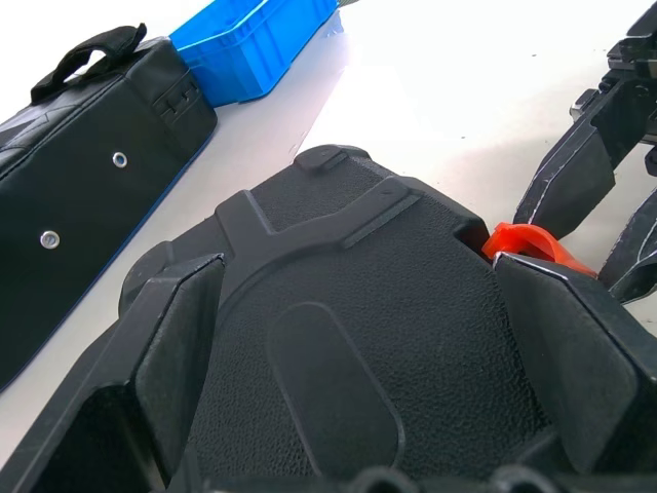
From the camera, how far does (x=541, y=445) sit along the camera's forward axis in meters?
0.079

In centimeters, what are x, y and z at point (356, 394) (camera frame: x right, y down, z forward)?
(0.7, 4.0, 11.1)

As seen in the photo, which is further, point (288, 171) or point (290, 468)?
point (288, 171)

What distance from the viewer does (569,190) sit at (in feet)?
0.454

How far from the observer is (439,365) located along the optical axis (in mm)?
106

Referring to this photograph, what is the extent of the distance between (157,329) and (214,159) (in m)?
0.350

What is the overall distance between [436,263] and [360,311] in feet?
0.093

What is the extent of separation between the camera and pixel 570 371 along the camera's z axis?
0.071 meters

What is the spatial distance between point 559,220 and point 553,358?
79 mm

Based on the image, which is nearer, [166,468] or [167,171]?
[166,468]

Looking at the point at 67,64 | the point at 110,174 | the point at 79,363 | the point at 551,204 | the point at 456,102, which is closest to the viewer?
the point at 79,363

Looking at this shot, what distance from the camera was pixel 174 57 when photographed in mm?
419

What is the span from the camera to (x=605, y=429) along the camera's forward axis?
0.063 metres

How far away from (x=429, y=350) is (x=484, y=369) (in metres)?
0.015

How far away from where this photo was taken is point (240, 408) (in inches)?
4.90

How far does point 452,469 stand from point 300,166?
14.9 centimetres

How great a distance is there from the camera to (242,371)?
0.133m

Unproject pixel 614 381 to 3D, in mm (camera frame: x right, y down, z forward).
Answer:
(43, 20, 61)

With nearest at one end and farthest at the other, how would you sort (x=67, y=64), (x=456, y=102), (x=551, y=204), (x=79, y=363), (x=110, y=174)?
1. (x=79, y=363)
2. (x=551, y=204)
3. (x=456, y=102)
4. (x=110, y=174)
5. (x=67, y=64)

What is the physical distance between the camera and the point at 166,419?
65 mm

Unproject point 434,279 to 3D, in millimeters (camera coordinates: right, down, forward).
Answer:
(32, 10, 125)

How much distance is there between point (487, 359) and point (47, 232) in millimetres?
324

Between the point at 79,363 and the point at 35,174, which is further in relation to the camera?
the point at 35,174
